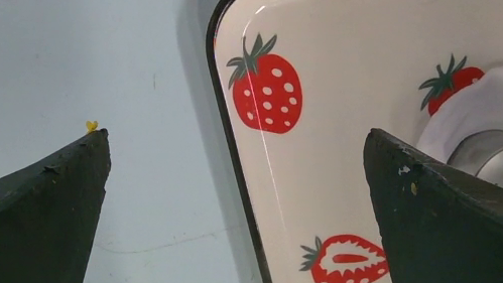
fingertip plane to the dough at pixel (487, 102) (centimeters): 9.7
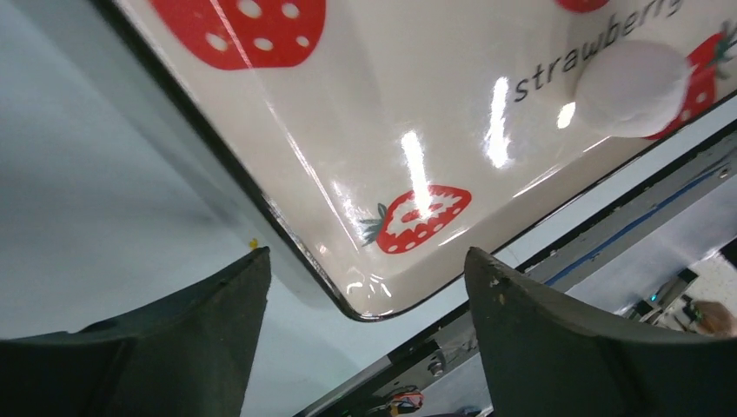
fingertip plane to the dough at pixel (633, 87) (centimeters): 7.2
